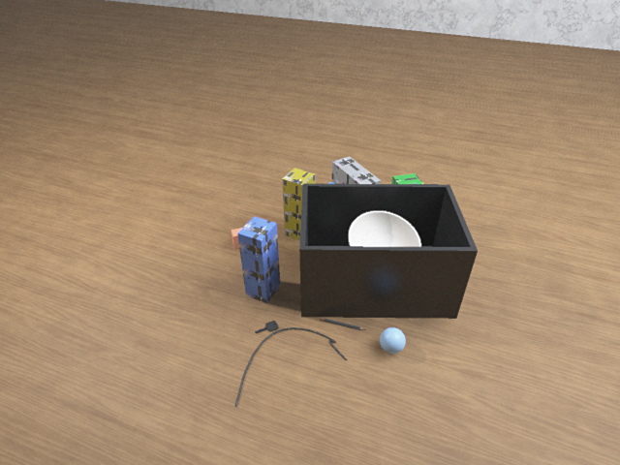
Guess how far the box at (x=260, y=259) is from the lens. I need it in centimeters. Digits only.
103.0
Guess how far the spot at (x=511, y=410) is from the lens. I need it in centimeters. Digits only.
89.8
Guess how far the ball at (x=392, y=340) is from the lens. I need it in centimeters. Digits only.
97.1
Guess how far the spot at (x=122, y=311) is from the lens. I need it in centimeters. Digits only.
110.5
Guess how far the spot at (x=410, y=208) is from the lens. I need it in centimeters. Digits only.
118.3
